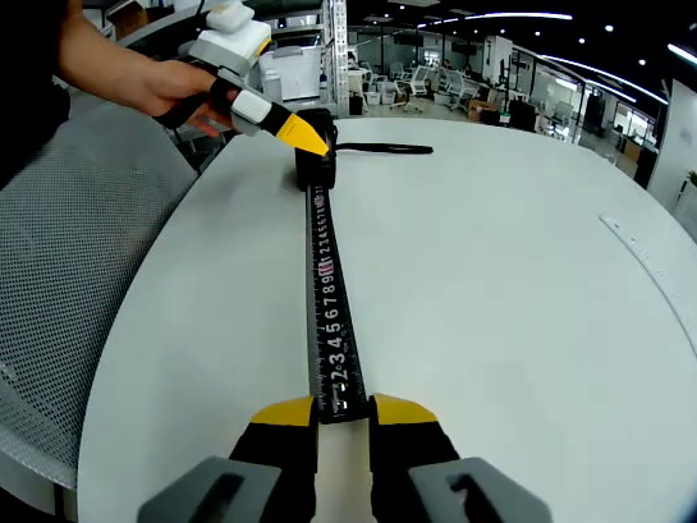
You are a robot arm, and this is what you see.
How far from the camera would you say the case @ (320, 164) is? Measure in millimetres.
279 mm
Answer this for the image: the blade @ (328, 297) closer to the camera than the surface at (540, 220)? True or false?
true
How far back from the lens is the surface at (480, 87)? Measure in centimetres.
371.3 cm
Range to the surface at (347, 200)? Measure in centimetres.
27.9 cm
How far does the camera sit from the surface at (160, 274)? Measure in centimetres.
20.5 cm
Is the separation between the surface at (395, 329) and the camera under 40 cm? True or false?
true
